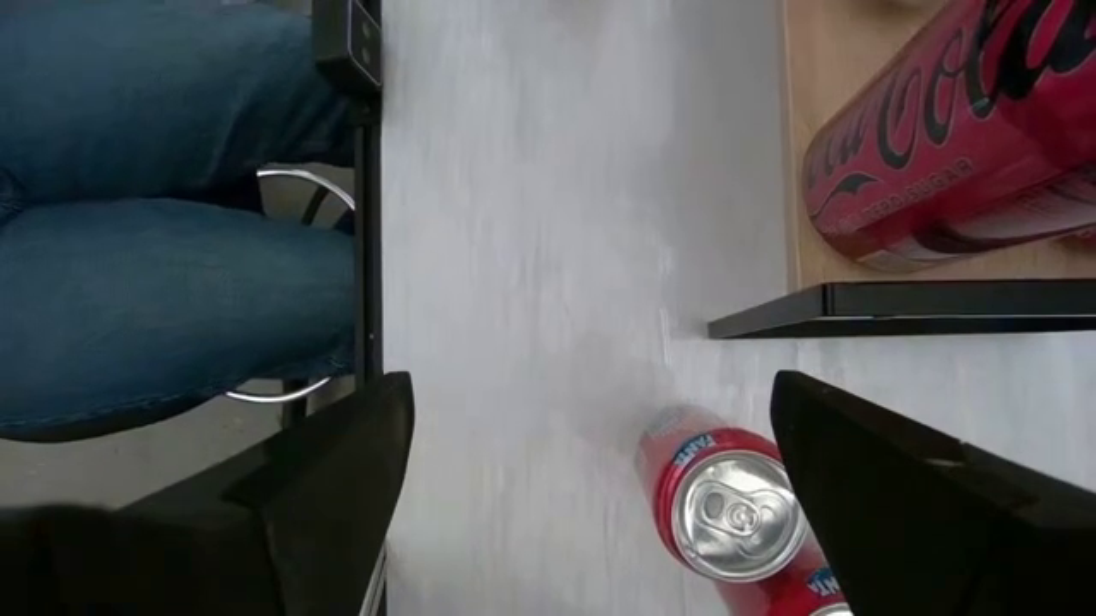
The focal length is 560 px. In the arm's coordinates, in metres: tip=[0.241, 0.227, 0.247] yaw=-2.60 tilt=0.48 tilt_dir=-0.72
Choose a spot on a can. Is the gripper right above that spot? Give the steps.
Can: at (949, 171)
Spot straight below the gripper: (623, 376)
Error right in the image ~ 0.082 m
Error up in the image ~ 0.053 m
Image right, in the arm's axes = (cos(yaw), sin(yaw)) = (cos(-2.60), sin(-2.60)) = (-0.857, -0.516)
Image up, in the arm's axes = (-sin(yaw), cos(yaw)) = (0.516, -0.857)
Move = error right * image right + error up * image up = 0.082 * (-0.857, -0.516) + 0.053 * (0.516, -0.857) = (-0.043, -0.088) m
Target = tip + move = (0.241, 0.227) + (-0.043, -0.088) = (0.198, 0.139) m
Length of the move = sqrt((-0.043)**2 + (-0.088)**2) = 0.098 m
Lined up (within 0.02 m)? 0.098 >= 0.02, so no
